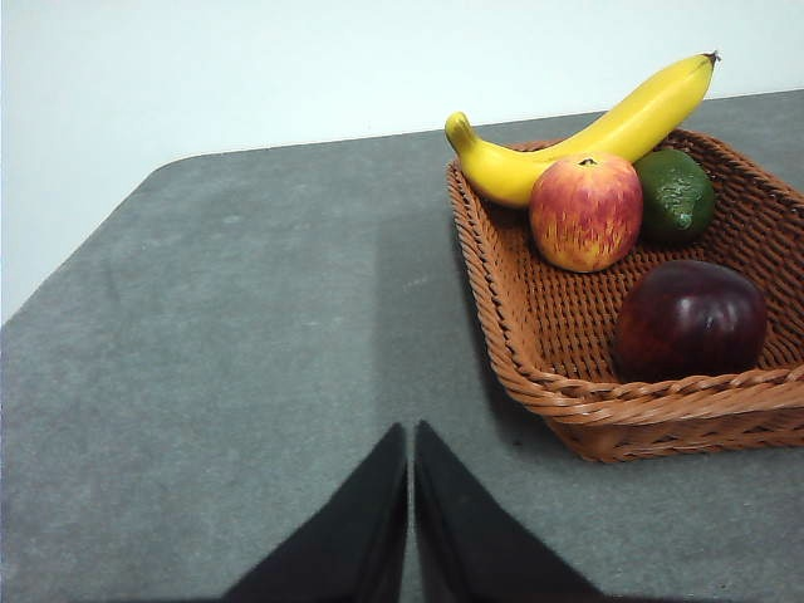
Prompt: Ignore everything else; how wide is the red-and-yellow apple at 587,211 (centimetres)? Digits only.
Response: 6.7

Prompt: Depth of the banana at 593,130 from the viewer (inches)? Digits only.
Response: 15.8

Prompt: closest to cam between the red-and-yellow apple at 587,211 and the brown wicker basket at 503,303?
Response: brown wicker basket

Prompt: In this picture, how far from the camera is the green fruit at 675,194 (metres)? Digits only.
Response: 0.357

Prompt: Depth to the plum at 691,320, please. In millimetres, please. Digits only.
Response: 245

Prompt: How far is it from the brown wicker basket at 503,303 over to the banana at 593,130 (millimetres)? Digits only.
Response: 206

